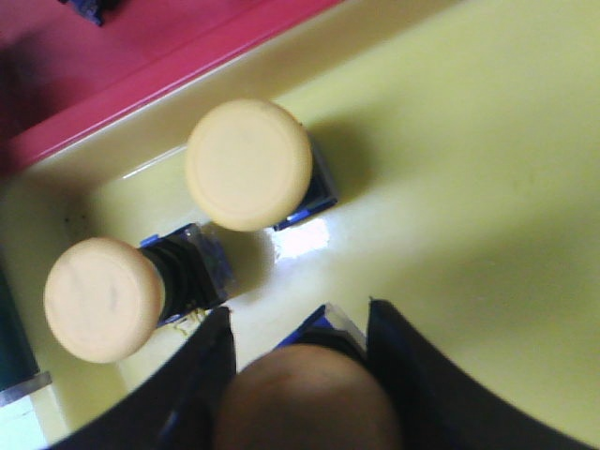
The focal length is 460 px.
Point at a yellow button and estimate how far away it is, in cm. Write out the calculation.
Pixel: (248, 158)
Edge pixels: (248, 99), (248, 231)
Apparent size = 231 − 99 = 132 px
True size ≈ 3.8 cm
Depth = focal length × true size ÷ apparent size = 460 × 3.8 ÷ 132 = 13.2 cm
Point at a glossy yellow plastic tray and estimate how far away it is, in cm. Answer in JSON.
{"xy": [451, 112], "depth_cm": 19.7}
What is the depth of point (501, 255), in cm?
19.3
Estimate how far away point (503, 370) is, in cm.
19.2
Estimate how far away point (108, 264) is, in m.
0.14
